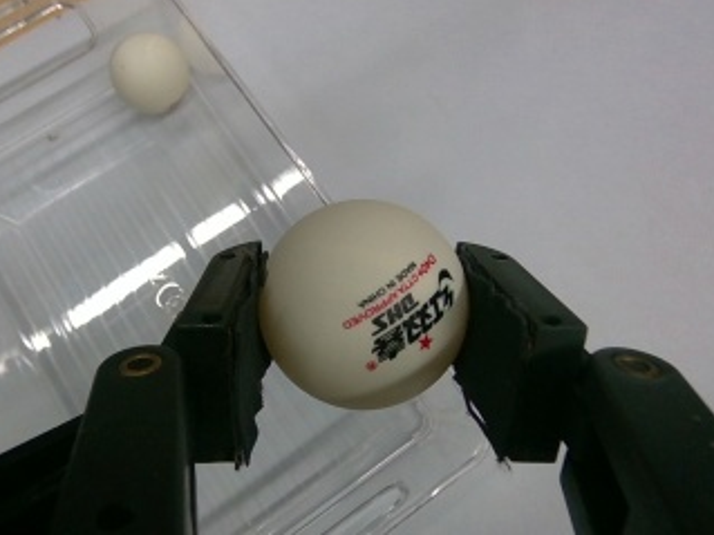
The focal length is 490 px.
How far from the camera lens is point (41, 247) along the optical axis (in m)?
0.244

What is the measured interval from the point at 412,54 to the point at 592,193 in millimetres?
128

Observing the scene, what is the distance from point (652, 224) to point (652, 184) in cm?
2.4

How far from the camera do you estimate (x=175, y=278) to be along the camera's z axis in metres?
0.248

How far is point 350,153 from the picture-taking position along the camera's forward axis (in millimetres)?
271

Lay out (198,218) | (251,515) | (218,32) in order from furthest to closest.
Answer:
1. (218,32)
2. (198,218)
3. (251,515)

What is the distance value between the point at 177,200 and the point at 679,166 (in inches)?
11.04

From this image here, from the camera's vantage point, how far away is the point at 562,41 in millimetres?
298

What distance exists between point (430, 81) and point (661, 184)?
5.54 inches

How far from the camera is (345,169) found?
0.269 metres

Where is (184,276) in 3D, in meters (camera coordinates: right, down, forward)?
(-0.091, 0.005, 0.248)

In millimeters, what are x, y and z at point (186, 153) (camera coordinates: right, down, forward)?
(-94, -63, 261)

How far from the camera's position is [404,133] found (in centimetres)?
27.7

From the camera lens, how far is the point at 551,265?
0.886 feet

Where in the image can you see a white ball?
(361, 303)

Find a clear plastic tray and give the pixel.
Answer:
(7, 256)

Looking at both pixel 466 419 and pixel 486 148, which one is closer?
pixel 466 419

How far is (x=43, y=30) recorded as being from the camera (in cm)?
26.7

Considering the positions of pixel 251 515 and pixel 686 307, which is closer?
pixel 251 515
